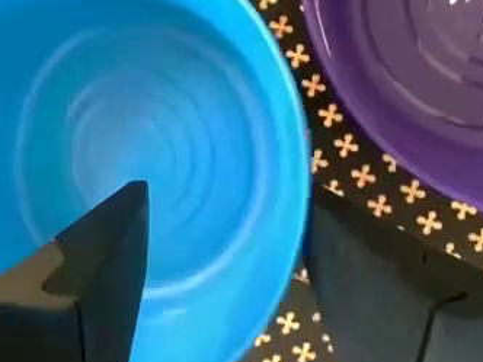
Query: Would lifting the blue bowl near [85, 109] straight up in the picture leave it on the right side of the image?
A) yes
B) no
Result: B) no
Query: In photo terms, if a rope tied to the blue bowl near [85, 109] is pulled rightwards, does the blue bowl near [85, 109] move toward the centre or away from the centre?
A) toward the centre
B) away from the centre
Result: A) toward the centre
